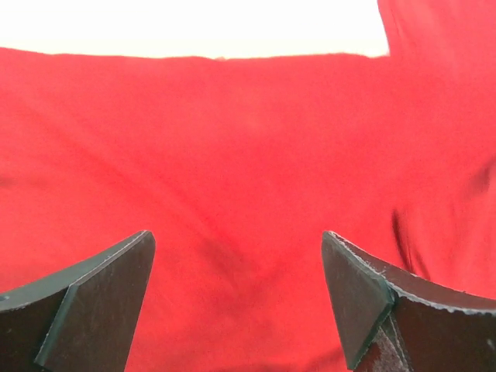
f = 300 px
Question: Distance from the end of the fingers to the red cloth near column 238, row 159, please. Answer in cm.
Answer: approx. 11.6 cm

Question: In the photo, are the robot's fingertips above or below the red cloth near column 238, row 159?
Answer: below

